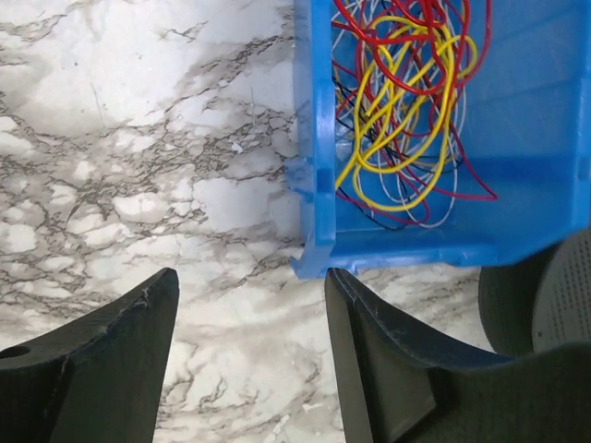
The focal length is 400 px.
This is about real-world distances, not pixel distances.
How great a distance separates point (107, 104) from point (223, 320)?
18.3 centimetres

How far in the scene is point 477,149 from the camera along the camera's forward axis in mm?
294

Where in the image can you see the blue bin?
(542,120)

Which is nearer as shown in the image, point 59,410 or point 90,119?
point 59,410

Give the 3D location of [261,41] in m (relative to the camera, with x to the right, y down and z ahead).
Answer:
(-0.025, -0.131, 0.290)

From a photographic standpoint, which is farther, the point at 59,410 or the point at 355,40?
the point at 355,40

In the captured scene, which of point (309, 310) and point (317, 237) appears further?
point (309, 310)

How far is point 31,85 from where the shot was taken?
0.268 meters

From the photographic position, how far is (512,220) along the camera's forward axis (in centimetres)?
26.4

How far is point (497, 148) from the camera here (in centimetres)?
27.5

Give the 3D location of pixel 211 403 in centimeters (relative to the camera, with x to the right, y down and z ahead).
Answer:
(-7.0, 15.0, 32.3)

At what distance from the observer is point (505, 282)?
327 mm

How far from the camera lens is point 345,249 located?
278 millimetres

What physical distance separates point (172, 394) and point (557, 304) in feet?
0.968

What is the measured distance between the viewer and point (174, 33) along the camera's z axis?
0.279 m

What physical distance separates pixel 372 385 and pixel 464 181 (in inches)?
10.10

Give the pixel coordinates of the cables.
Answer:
[395, 101]

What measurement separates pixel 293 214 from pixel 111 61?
0.561ft

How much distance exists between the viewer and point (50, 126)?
0.273 m
